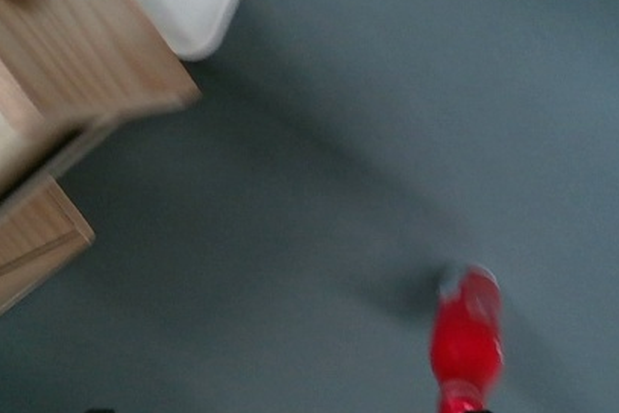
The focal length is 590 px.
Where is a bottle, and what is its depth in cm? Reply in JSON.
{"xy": [466, 345], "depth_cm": 40.3}
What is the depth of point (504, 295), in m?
0.520
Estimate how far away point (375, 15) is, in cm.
47.2
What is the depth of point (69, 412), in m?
0.708
